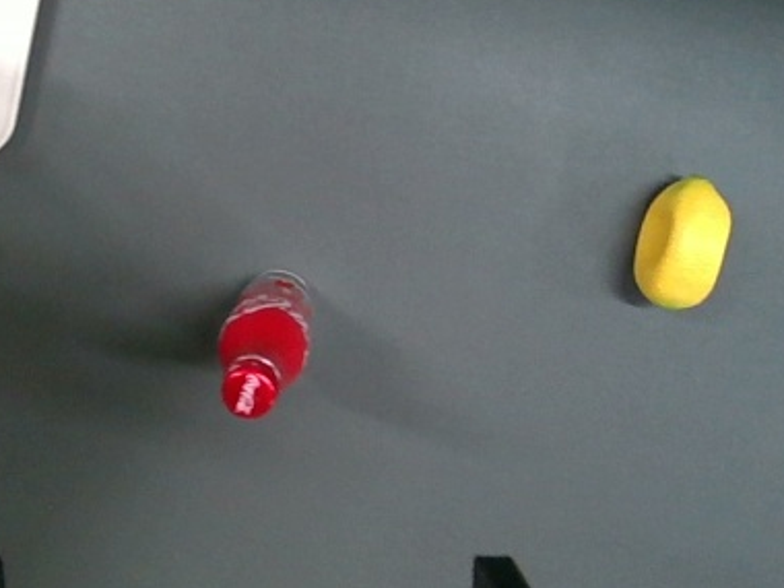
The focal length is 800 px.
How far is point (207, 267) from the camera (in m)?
0.572
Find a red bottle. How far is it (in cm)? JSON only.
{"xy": [267, 347], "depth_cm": 42.3}
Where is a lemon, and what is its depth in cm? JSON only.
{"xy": [683, 242], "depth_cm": 49.7}
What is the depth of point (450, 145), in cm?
54.1
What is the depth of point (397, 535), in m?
0.607
